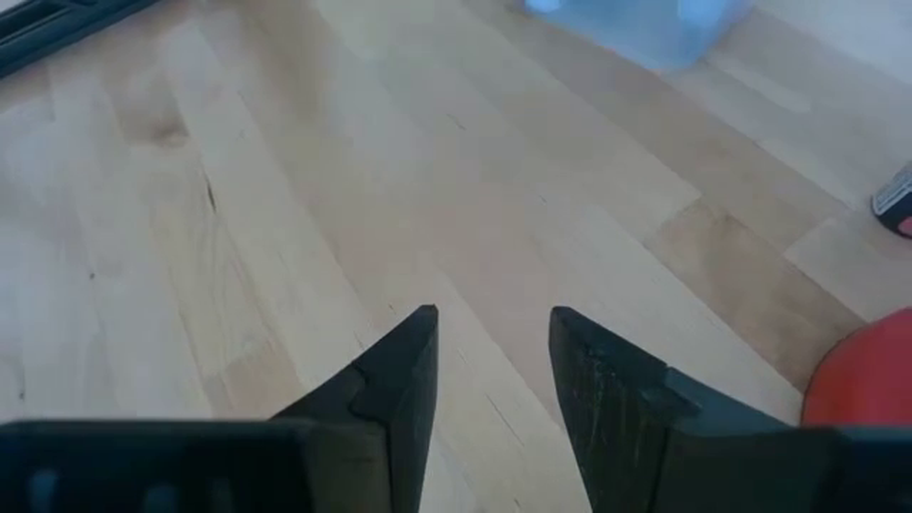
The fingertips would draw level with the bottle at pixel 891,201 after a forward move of 4.6 in.
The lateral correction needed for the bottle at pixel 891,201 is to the right.
